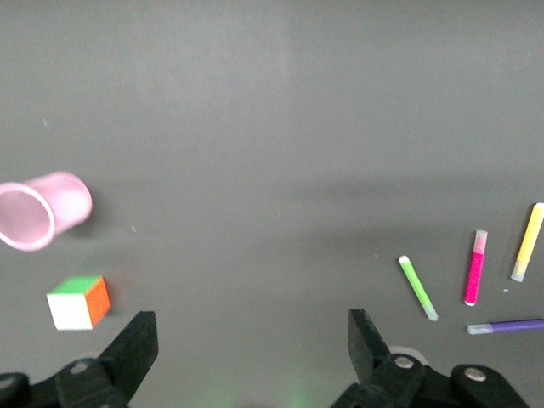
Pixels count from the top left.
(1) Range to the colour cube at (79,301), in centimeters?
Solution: 51.8 cm
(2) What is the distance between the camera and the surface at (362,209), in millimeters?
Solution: 515 mm
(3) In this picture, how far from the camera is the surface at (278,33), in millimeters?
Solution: 444 mm
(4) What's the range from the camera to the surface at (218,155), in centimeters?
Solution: 49.6 cm
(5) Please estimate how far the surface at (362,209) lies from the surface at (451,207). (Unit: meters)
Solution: 0.138 m
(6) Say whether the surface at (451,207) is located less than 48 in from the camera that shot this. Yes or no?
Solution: Yes
